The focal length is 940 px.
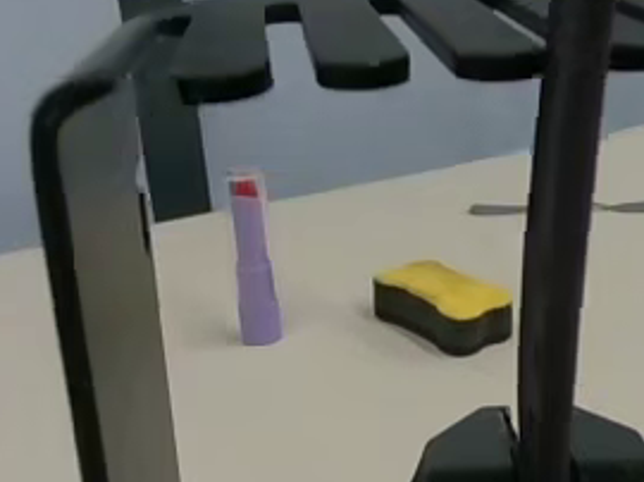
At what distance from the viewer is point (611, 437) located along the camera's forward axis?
0.250 ft

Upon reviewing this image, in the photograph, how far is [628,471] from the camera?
70mm

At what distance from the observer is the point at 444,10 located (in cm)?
8.9

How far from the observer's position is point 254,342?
1.436 ft

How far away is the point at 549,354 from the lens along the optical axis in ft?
0.218

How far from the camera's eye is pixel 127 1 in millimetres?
701

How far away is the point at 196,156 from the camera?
29.48 inches
